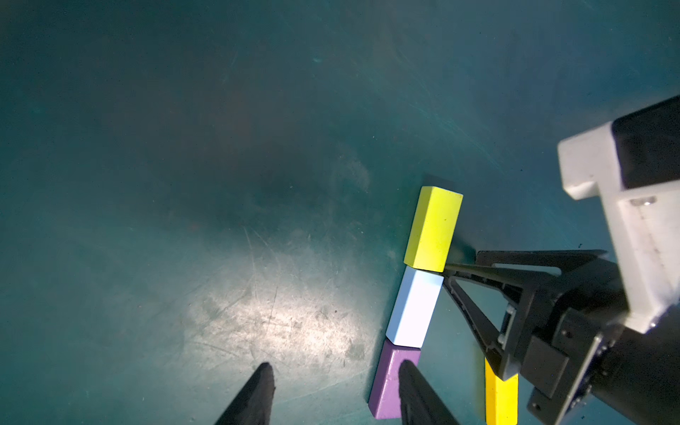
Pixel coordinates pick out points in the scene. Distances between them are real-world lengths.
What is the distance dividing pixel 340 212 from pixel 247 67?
101 millimetres

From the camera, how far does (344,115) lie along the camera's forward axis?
160mm

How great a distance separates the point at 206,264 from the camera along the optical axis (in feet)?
0.50

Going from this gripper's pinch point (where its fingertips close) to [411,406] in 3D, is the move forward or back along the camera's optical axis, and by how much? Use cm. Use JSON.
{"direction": "back", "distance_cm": 2.0}

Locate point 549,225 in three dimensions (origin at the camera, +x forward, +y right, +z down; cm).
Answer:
(23.7, 21.3, 0.1)

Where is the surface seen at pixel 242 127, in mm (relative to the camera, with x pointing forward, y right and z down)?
(143, -57, -54)

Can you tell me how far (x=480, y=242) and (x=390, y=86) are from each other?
0.15 meters

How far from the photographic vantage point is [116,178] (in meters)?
0.13

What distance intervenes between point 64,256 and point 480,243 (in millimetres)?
293

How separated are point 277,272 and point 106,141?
0.12m

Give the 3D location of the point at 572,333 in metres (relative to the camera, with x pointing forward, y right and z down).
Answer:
(0.113, 0.113, 0.049)

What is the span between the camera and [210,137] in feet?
0.46

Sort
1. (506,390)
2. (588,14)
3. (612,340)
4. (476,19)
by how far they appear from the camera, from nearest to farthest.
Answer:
(612,340)
(476,19)
(588,14)
(506,390)

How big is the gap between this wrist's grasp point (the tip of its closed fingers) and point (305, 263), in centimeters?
8.2

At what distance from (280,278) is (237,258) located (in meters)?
0.03

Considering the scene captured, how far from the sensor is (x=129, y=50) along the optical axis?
0.12 m

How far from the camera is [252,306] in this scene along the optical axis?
0.541ft

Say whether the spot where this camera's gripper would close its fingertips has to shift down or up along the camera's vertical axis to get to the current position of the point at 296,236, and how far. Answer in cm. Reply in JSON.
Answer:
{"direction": "up", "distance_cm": 4.2}

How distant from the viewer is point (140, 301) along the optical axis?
0.474 ft

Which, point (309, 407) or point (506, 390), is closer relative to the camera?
point (309, 407)

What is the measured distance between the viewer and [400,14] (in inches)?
6.23

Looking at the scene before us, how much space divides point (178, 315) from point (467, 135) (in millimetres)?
242

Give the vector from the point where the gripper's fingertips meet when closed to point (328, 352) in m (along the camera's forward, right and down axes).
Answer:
(0.094, -0.007, 0.045)

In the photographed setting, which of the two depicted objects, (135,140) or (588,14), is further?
(588,14)

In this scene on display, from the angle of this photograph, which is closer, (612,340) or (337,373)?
(612,340)

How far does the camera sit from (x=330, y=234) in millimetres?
172

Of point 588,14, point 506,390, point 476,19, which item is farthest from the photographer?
point 506,390
